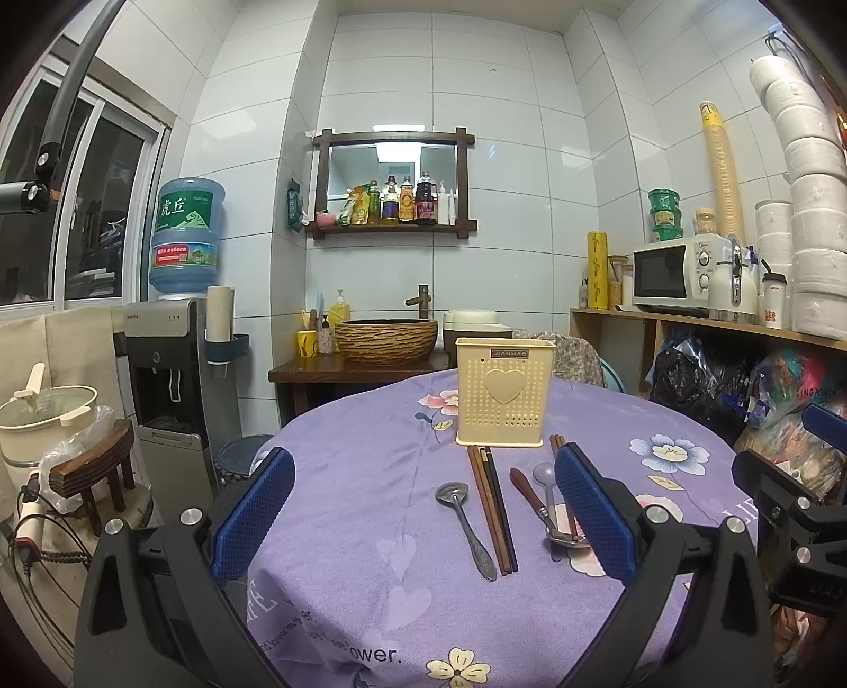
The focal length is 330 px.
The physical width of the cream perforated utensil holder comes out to 12.8 cm.
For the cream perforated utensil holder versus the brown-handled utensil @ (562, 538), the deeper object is the cream perforated utensil holder.
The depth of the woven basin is 104.7 cm.
